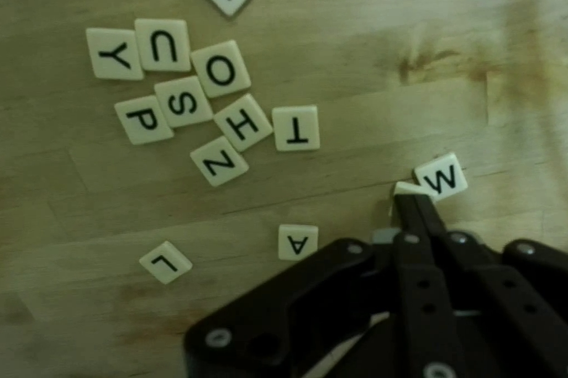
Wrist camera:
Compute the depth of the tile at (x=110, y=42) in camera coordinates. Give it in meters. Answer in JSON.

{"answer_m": 0.154}

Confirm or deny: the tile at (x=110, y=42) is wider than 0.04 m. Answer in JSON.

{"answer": false}

